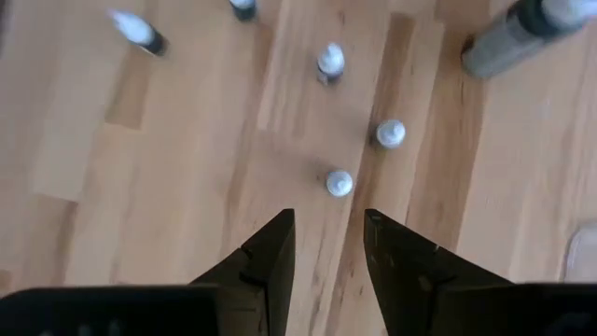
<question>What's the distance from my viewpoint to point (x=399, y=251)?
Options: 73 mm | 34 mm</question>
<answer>73 mm</answer>
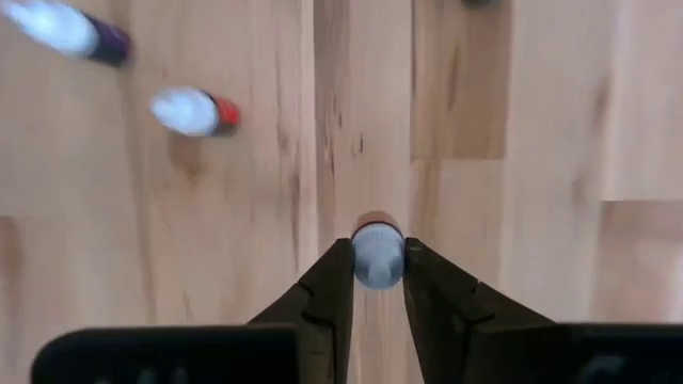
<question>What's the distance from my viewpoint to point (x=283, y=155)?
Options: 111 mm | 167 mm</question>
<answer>167 mm</answer>
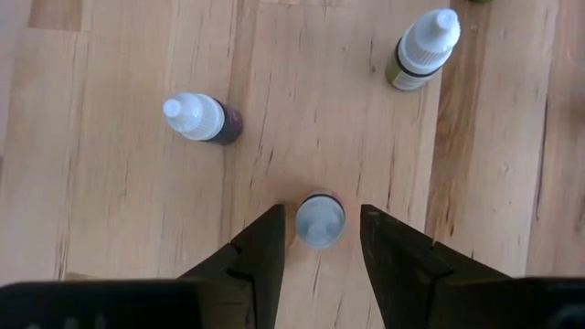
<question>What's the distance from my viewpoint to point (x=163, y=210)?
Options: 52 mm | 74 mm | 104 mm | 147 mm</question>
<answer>147 mm</answer>
